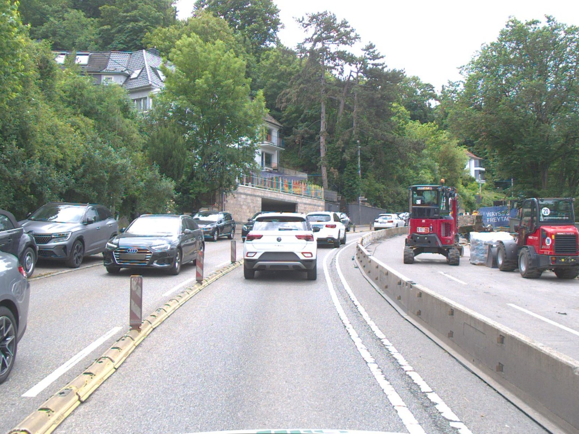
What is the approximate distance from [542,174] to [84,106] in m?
29.7

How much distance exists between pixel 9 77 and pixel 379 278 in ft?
38.9

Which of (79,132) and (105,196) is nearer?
(79,132)

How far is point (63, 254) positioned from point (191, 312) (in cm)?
675

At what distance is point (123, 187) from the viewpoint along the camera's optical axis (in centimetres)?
2857

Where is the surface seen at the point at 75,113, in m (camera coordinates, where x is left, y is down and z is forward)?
(10.10, -4.64, 27.28)

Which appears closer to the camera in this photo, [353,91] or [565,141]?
[565,141]

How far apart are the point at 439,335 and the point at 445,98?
37371mm

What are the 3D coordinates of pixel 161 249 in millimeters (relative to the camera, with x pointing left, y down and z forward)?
(3139, 770, 14308)

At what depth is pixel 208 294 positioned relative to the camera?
444 inches

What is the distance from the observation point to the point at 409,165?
258ft

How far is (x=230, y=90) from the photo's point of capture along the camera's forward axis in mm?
37803

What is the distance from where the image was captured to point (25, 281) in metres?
5.55

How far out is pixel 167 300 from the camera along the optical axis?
10429mm

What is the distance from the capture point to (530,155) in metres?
38.1

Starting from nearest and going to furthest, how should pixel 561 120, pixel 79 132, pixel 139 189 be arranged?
1. pixel 79 132
2. pixel 139 189
3. pixel 561 120

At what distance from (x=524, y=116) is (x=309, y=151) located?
34918 millimetres

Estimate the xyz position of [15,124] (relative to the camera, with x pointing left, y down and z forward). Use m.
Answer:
(8.39, -2.70, 17.64)

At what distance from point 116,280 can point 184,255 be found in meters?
2.27

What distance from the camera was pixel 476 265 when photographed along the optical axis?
1880 cm

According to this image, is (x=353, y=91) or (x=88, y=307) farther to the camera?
(x=353, y=91)

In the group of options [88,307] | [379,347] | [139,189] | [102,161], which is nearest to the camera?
[379,347]

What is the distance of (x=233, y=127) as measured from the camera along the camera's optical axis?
38.9 m
